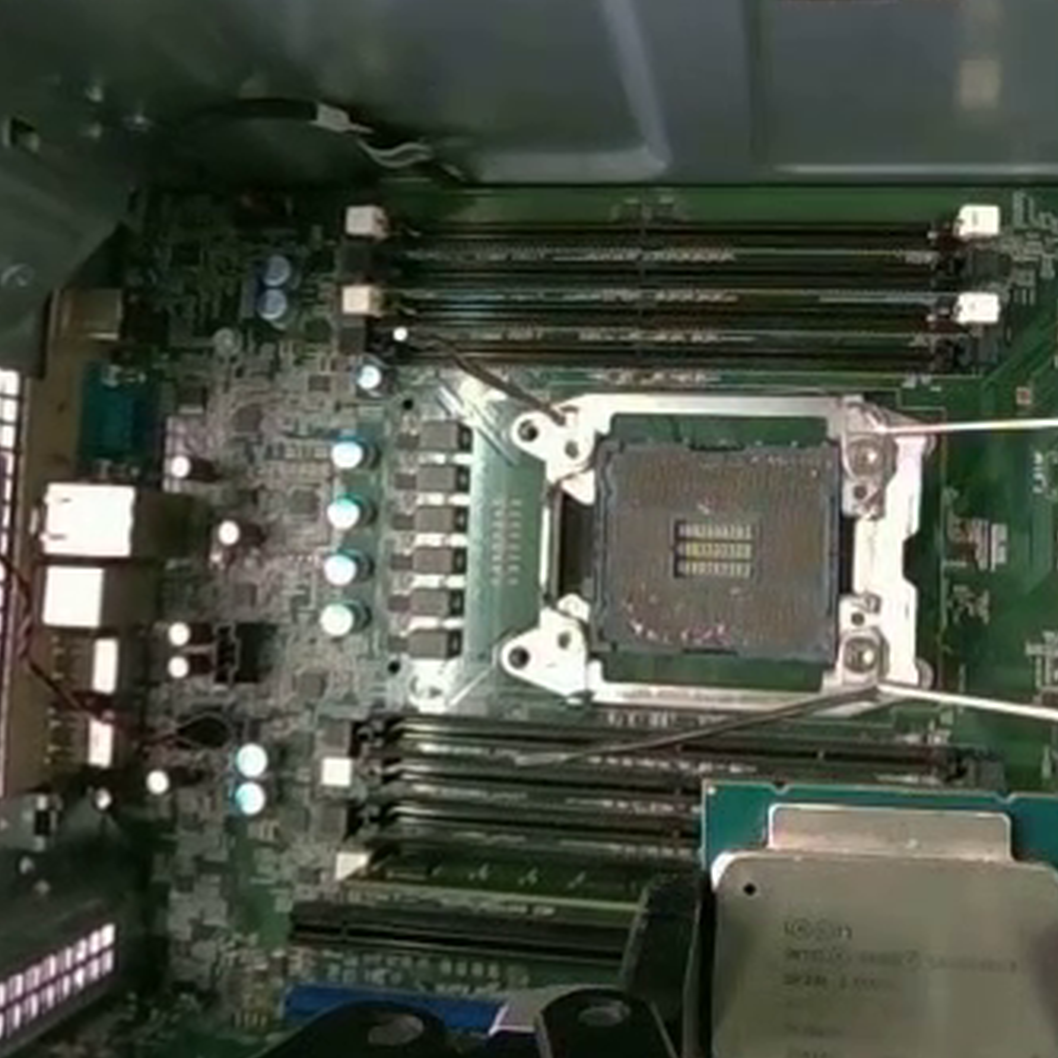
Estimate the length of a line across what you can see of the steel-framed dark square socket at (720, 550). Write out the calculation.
Actual size ≈ 8.1 cm
Edge pixels: (547, 546), (900, 556)
Apparent size = √((900 - 547)² + (556 - 546)²) = 353 px
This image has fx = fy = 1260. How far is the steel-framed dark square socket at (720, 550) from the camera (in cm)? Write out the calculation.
Distance = focal length × actual size / apparent size = 1260 × 8.1 / 353 = 28.9 cm
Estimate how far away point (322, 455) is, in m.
0.308
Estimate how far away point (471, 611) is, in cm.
30.0
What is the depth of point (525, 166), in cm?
29.8
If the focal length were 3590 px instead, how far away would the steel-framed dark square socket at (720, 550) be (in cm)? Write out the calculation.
Distance = focal length × actual size / apparent size = 3590 × 8.1 / 353 = 82.4 cm
